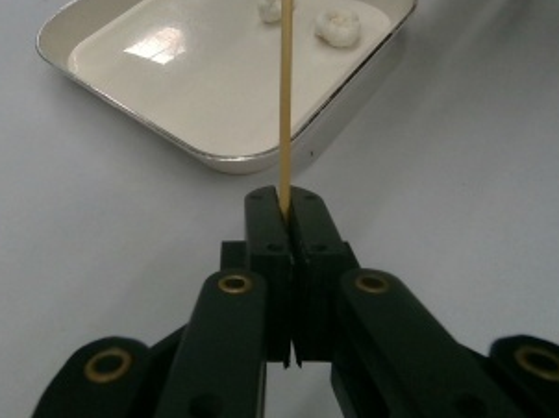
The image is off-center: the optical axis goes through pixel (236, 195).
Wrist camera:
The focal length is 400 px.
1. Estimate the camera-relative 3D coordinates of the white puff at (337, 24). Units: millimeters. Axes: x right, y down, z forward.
[49, -82, 193]
